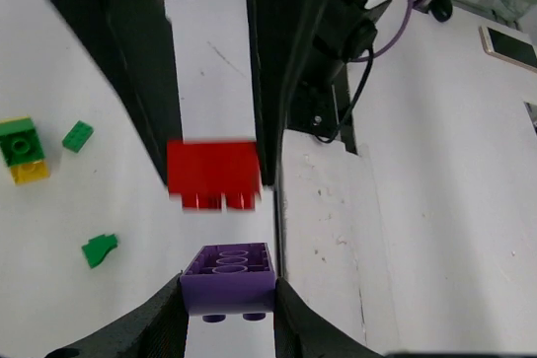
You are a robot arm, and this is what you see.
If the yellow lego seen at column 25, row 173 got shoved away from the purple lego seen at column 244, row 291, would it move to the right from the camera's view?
no
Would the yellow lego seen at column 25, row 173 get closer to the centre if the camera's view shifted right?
no
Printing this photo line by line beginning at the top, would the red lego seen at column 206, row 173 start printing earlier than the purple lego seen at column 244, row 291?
yes
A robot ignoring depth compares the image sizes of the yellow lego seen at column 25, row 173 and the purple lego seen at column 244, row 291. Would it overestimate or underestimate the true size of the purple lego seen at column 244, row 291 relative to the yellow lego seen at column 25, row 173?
overestimate
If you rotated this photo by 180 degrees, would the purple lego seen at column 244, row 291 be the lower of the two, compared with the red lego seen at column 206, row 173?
no
